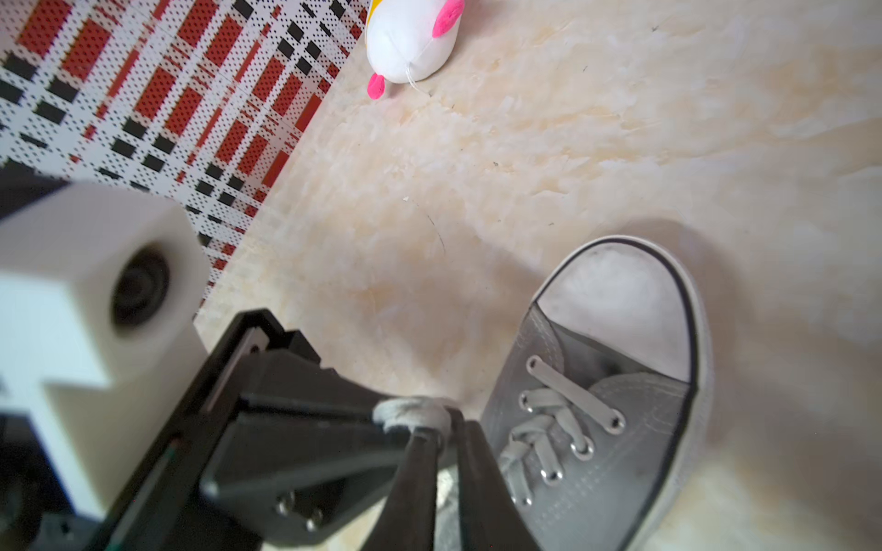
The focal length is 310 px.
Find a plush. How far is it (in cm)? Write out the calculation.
Pixel: (411, 31)
Opposite edges: (366, 49), (451, 49)
Size in the image = 451 − 366 = 85 px
Physical size ≈ 9.1 cm
Depth = focal length × physical size / size in the image = 310 × 9.1 / 85 = 33.2 cm
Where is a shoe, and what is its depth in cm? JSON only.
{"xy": [598, 410], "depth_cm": 13.1}
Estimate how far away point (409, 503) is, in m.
0.07
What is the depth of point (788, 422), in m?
0.13
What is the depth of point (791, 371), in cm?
13.2
